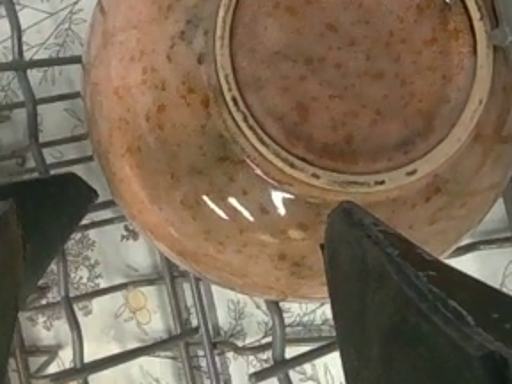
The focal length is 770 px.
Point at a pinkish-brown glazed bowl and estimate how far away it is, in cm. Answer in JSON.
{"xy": [303, 88], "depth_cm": 17.5}
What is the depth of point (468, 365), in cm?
7.5
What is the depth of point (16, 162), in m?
0.378
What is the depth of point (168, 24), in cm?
18.3
